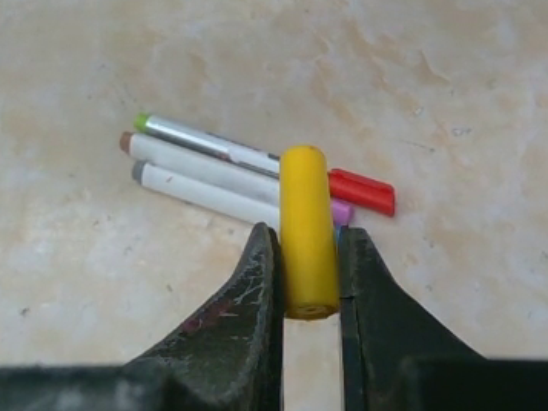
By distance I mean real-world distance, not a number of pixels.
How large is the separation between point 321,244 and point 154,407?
0.100 metres

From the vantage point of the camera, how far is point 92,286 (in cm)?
32.0

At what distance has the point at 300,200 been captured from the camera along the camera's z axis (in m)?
0.140

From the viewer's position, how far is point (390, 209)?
1.048 feet

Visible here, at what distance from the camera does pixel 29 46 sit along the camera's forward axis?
384mm

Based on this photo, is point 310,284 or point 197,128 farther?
point 197,128

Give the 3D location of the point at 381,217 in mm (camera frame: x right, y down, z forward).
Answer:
(54, 6, 326)

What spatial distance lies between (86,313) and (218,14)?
0.184 m

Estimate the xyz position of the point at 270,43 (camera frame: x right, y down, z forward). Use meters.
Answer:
(-0.001, -0.093, 0.377)

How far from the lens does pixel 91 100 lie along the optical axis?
0.366 meters

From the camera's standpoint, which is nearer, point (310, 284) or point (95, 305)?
point (310, 284)

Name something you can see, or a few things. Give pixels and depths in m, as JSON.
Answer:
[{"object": "yellow cap", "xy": [309, 223], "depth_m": 0.137}, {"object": "capped pens", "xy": [223, 180], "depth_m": 0.331}]

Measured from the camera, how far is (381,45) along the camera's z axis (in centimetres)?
37.3

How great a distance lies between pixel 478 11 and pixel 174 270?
231 mm

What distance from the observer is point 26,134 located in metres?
0.358

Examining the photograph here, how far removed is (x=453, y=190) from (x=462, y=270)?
0.043 m

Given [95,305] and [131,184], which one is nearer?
[95,305]

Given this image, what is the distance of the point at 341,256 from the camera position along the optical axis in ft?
0.410
